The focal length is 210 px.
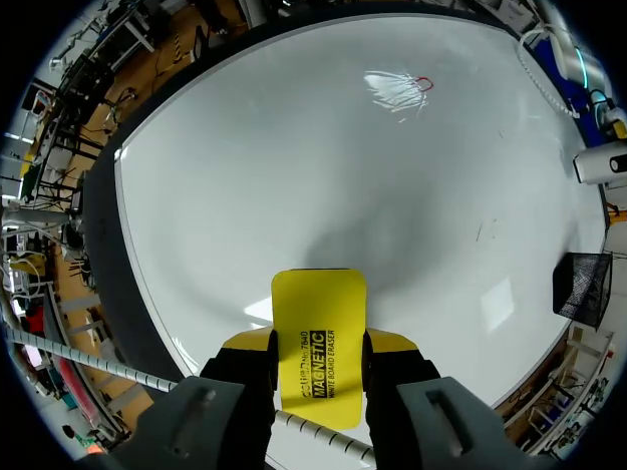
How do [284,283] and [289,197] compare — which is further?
[289,197]

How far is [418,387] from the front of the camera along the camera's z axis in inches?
1.87

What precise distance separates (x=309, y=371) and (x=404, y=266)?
0.110 meters

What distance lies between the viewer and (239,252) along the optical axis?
17.0cm

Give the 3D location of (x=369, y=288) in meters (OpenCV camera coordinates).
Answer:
(0.044, 0.042, 0.159)

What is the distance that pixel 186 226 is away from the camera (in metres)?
0.176

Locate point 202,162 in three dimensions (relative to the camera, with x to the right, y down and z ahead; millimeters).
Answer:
(-108, -70, 177)

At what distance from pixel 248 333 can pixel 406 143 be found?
0.599ft

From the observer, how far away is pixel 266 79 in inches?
6.86

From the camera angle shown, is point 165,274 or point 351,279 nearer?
point 351,279

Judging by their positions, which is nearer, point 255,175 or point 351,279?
point 351,279

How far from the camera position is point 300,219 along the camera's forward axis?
6.53 inches

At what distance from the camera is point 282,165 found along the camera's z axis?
169 mm

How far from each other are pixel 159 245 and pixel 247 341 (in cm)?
17.0

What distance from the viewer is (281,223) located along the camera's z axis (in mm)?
167

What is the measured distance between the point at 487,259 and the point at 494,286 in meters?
0.031

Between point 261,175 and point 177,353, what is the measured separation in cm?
21.2

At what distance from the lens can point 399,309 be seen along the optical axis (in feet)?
0.513

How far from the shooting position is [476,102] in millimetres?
152

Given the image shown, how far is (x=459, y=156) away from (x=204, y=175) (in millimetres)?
242

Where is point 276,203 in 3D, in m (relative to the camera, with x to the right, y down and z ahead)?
(-0.030, -0.025, 0.168)
